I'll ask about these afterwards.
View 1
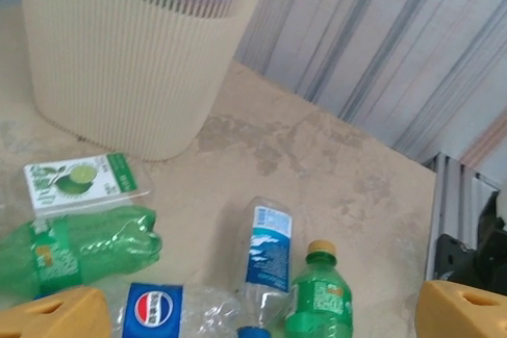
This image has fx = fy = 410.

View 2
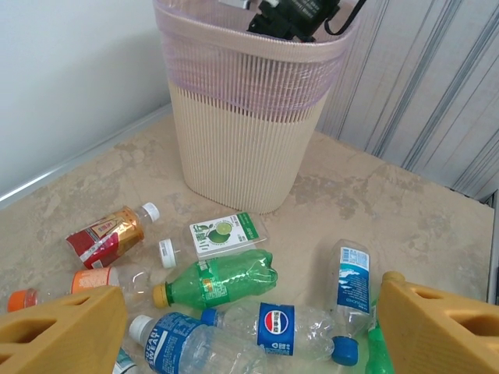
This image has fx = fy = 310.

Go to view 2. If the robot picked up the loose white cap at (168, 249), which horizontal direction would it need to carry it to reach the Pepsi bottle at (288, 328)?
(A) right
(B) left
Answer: A
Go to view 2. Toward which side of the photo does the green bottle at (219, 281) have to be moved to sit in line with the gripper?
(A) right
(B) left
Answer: A
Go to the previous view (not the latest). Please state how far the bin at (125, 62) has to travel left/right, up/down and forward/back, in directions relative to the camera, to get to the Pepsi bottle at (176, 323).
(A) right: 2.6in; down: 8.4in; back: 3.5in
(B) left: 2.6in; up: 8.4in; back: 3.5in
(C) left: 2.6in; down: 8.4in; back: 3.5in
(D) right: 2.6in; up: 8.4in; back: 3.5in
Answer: A
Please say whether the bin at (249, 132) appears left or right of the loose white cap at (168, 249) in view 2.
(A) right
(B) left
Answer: A
